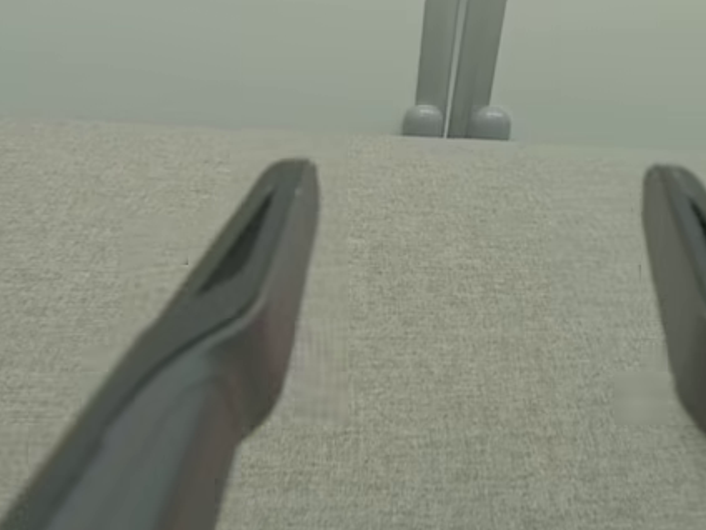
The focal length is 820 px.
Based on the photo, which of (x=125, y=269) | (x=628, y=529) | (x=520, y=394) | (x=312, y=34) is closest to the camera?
(x=628, y=529)

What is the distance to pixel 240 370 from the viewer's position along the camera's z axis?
0.270 feet

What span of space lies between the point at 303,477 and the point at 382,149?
9.17 inches

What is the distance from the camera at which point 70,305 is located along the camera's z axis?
31.8 cm

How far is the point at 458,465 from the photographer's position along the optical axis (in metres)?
0.263

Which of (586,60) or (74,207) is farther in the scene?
(586,60)

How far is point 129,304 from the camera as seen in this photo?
1.048 feet

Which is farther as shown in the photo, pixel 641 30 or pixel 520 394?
pixel 641 30

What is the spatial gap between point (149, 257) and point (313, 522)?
0.142 m

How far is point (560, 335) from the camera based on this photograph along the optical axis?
1.022ft

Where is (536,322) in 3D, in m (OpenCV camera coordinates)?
(0.072, 0.022, 0.318)

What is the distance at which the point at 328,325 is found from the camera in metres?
0.313

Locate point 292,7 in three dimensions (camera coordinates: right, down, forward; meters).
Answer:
(-0.055, -0.236, 0.733)

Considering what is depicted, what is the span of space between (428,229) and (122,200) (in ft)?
0.455

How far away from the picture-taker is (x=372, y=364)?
0.298 m

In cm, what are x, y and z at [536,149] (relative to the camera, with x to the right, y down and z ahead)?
(10.9, -6.8, 46.5)

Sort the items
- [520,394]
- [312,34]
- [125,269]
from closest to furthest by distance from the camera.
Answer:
1. [520,394]
2. [125,269]
3. [312,34]

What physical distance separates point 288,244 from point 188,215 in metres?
0.287

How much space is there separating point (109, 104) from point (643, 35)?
1.704 feet

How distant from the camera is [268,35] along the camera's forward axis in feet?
2.455

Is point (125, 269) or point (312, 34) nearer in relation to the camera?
point (125, 269)

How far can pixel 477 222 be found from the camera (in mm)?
379

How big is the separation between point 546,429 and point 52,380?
0.536 feet
